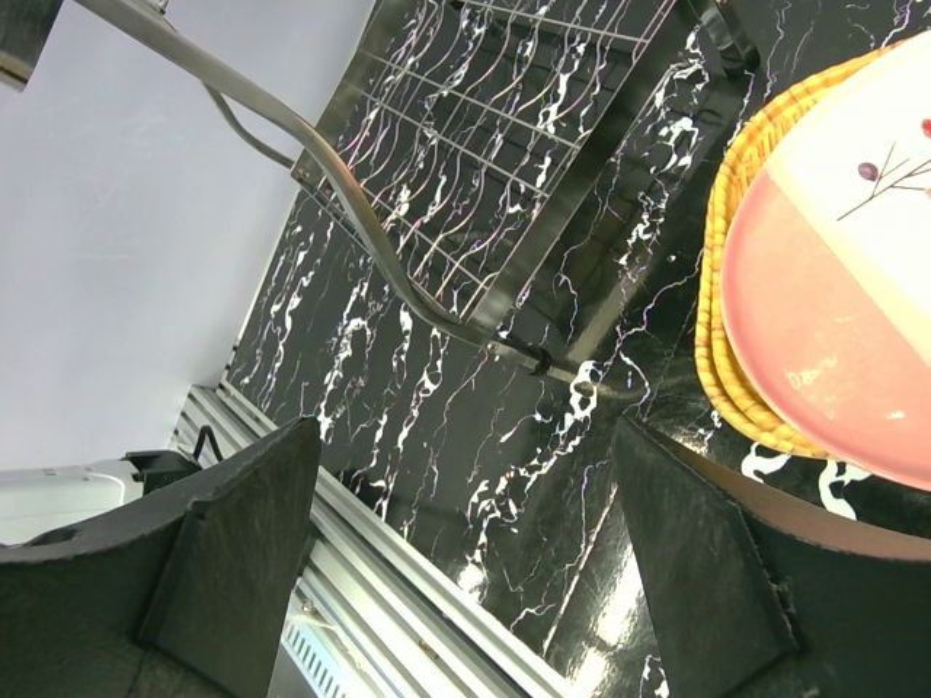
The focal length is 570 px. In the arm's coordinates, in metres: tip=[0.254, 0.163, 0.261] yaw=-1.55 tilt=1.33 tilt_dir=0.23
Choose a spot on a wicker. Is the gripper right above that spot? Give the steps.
Wicker: pixel (725, 384)
Going straight down, the gripper lands at: (745, 509)
Error right in the image ≈ 0.017 m (measured in the arm's xy plane; from this camera angle, the point appears left of the landing spot)
Error up in the image ≈ 0.057 m
Image right, in the arm's axes = (cos(yaw), sin(yaw)) = (cos(-1.55), sin(-1.55)) = (0.021, -1.000)
Image up, in the arm's axes = (-sin(yaw), cos(yaw)) = (1.000, 0.021)
Move = error right × image right + error up × image up = 0.017 × (0.021, -1.000) + 0.057 × (1.000, 0.021) = (0.057, -0.016) m
Target = tip + move = (0.254, 0.163) + (0.057, -0.016) = (0.311, 0.147) m
Length of the move = √(0.057² + (-0.016)²) = 0.059 m
Lined up (within 0.02 m)? 0.059 ≥ 0.02, so no
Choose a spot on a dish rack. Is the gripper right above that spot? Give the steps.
Dish rack: pixel (525, 149)
Going straight down, the gripper lands at: (745, 509)
Error right in the image ≈ -0.127 m
Error up in the image ≈ 0.327 m
Image right, in the arm's axes = (cos(yaw), sin(yaw)) = (cos(-1.55), sin(-1.55)) = (0.021, -1.000)
Image up, in the arm's axes = (-sin(yaw), cos(yaw)) = (1.000, 0.021)
Move = error right × image right + error up × image up = -0.127 × (0.021, -1.000) + 0.327 × (1.000, 0.021) = (0.324, 0.134) m
Target = tip + move = (0.254, 0.163) + (0.324, 0.134) = (0.578, 0.297) m
Length of the move = √(0.324² + 0.134²) = 0.351 m
Lined up (within 0.02 m)? 0.351 ≥ 0.02, so no
